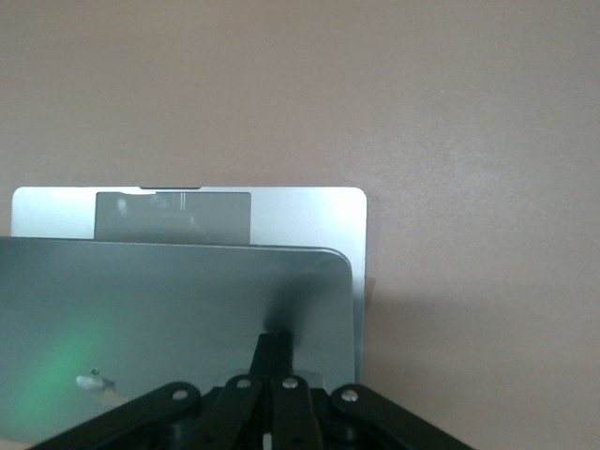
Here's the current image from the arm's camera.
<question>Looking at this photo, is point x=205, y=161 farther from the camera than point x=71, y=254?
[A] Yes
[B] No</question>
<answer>[A]</answer>
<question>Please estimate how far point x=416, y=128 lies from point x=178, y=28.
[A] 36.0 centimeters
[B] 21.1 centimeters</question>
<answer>[B]</answer>
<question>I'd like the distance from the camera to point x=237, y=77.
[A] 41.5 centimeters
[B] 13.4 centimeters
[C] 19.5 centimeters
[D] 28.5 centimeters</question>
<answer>[D]</answer>
